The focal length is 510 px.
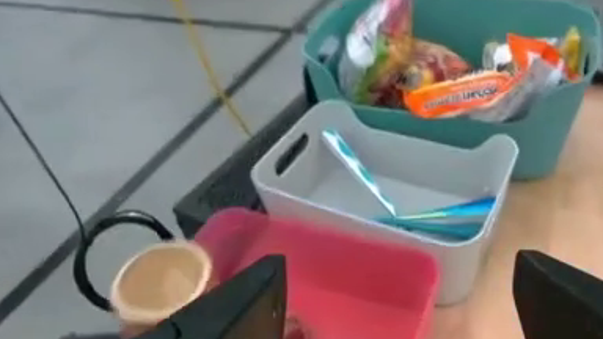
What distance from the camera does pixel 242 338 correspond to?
7.8 centimetres

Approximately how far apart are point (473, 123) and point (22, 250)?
175.9cm

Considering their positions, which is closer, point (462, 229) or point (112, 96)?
point (462, 229)

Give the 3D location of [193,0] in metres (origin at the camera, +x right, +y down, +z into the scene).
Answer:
(-0.686, -1.093, 3.388)

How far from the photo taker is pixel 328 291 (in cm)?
41.6

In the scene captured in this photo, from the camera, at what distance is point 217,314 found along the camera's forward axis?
0.077 meters

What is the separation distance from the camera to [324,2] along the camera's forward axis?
309.5cm

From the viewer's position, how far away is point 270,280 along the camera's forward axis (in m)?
0.092

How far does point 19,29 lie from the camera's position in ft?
11.133

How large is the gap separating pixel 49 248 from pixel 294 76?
4.150ft

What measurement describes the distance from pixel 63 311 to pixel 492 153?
148.0 cm

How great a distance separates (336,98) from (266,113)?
5.706 feet

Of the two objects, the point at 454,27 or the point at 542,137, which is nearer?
the point at 542,137

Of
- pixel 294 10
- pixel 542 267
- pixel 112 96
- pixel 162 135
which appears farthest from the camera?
pixel 294 10

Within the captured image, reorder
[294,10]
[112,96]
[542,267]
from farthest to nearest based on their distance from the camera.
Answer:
[294,10] → [112,96] → [542,267]

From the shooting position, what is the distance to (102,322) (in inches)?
58.72

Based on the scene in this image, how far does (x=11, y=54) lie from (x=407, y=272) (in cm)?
332.4

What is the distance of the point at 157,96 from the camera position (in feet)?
8.116

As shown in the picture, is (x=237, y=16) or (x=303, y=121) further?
(x=237, y=16)

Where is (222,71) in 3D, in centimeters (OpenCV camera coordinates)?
(-38.6, -48.6, 258.4)

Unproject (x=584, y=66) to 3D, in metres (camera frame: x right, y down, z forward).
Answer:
(0.280, -0.102, 0.478)

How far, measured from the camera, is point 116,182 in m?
1.993

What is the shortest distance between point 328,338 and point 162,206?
1546 millimetres
